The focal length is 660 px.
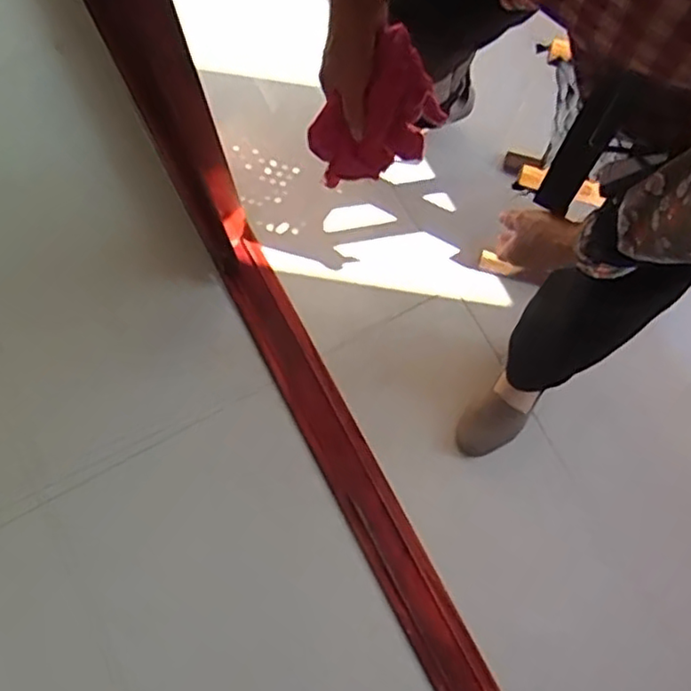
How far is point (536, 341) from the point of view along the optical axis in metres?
0.910

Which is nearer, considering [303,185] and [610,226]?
[610,226]

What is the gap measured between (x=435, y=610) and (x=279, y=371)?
0.472 m

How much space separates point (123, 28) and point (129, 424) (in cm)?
80.2

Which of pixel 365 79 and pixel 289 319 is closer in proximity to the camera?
pixel 365 79

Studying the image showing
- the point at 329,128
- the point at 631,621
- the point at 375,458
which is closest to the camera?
the point at 329,128

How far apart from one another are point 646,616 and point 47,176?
6.181ft

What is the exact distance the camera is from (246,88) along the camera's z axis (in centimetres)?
128.5

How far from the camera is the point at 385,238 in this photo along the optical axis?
1230mm

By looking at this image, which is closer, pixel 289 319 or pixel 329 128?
pixel 329 128

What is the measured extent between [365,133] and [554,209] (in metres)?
0.188

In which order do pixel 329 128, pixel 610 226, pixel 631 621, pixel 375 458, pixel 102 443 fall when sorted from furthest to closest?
pixel 631 621
pixel 102 443
pixel 375 458
pixel 329 128
pixel 610 226

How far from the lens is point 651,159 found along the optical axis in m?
0.536

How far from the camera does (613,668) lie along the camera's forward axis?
60.11 inches

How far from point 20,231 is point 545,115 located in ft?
4.230

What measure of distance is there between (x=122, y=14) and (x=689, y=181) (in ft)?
1.610

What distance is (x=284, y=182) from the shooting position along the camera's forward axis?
4.162 ft

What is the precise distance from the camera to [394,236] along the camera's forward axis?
1232mm

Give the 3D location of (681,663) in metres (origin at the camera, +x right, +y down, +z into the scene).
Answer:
(0.746, 0.706, 1.468)

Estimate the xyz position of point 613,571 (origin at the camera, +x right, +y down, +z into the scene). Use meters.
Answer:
(0.704, 0.594, 1.738)

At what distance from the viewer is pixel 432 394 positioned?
1.112 meters

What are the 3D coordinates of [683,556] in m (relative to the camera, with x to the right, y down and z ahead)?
(0.874, 0.545, 1.710)

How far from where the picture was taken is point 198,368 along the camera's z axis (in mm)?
1293
